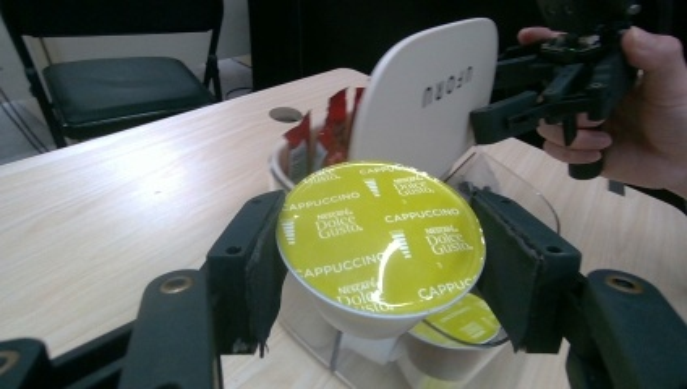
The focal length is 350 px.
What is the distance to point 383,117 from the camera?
14.0cm

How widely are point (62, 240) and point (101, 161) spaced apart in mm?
118

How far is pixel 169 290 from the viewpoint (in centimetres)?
6.2

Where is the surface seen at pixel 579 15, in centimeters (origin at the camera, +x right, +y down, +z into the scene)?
(16.0, -12.2, 23.7)

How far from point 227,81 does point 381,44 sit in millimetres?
1042

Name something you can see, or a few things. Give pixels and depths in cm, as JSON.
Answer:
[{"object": "coffee capsule", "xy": [381, 235], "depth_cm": 8.6}, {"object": "tall white panel", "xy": [430, 98], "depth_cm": 16.9}]

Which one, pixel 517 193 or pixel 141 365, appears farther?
pixel 517 193

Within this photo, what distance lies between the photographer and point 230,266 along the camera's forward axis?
2.61 inches

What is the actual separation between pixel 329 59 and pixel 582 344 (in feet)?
4.883

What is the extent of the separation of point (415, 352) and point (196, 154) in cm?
34.1

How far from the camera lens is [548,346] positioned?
72 millimetres

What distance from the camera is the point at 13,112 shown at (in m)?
1.293

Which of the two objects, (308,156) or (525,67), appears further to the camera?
(525,67)

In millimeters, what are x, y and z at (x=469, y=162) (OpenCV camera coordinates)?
(96, -25, 270)

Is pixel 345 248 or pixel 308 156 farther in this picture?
pixel 308 156

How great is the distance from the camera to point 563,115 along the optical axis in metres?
0.207

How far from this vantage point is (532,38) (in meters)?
0.286

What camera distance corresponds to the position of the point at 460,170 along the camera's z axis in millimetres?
269
